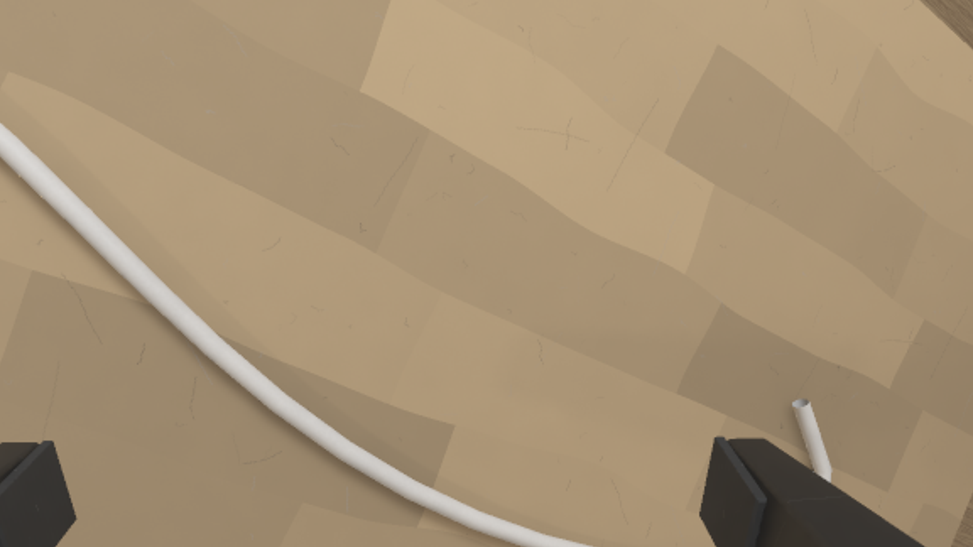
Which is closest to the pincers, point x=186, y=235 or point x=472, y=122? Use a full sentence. When point x=186, y=235 and point x=472, y=122 are compared by distance to the fingertips, the closer is point x=186, y=235.
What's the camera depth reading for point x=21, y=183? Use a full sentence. Point x=21, y=183 appears at a camera distance of 15.4 centimetres.
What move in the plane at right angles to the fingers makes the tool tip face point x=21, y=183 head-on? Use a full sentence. The in-plane displacement between the gripper axis and point x=21, y=183 amounts to 8.9 centimetres to the left and 3.5 centimetres up.
